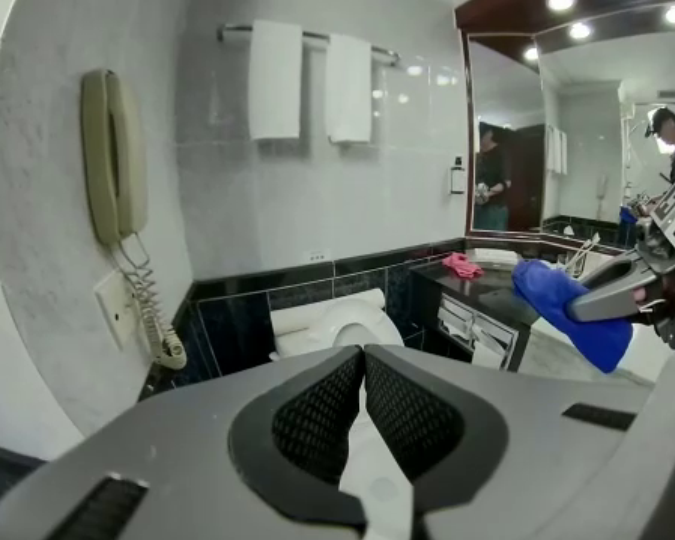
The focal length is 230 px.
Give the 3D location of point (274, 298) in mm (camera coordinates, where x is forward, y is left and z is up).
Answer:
(772, 213, -98)

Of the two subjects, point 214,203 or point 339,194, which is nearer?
point 214,203

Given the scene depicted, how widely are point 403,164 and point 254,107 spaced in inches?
21.95

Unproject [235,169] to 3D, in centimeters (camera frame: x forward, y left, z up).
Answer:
(59.6, 30.3, 28.2)

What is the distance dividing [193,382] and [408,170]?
0.951 meters

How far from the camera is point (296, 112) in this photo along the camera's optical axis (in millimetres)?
514

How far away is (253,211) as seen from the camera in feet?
2.153

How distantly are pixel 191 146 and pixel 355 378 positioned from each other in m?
0.712

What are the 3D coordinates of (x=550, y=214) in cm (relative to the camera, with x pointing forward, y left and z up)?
(145.5, -186.4, 42.5)

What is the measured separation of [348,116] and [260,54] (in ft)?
0.987

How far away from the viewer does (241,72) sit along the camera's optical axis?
0.494 metres

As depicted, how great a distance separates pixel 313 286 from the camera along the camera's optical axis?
81.1cm

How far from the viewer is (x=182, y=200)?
1.885 feet

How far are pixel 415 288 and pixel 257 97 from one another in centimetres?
89.4

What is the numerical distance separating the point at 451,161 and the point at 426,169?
164mm

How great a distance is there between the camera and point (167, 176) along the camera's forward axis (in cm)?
47.7

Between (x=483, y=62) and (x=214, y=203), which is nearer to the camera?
(x=214, y=203)

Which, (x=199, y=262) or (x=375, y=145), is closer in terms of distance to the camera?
(x=199, y=262)

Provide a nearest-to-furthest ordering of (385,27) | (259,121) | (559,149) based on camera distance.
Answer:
(259,121)
(385,27)
(559,149)

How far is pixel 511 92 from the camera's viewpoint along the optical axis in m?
0.685

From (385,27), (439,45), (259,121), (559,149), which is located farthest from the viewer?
(559,149)

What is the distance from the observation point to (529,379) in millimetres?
61

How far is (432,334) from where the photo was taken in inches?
45.59
